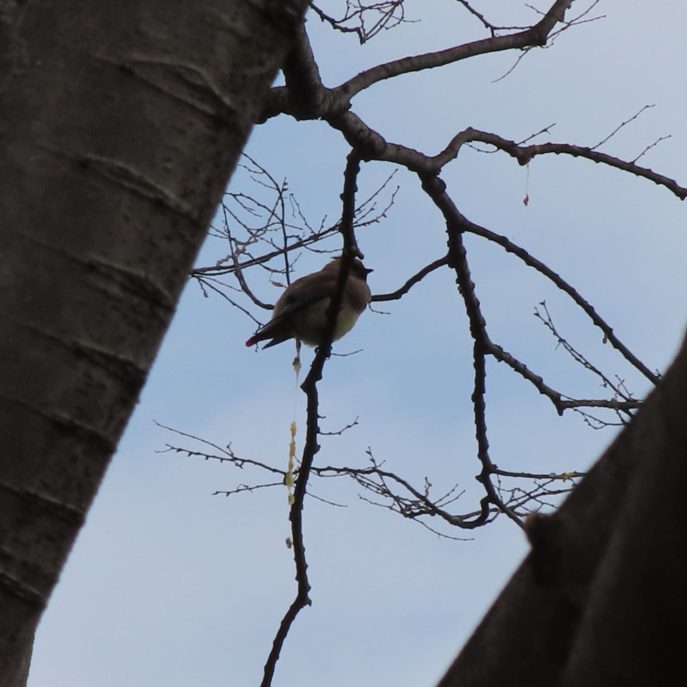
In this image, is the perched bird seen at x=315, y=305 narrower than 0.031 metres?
Nope
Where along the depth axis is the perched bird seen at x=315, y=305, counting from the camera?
186.8 centimetres
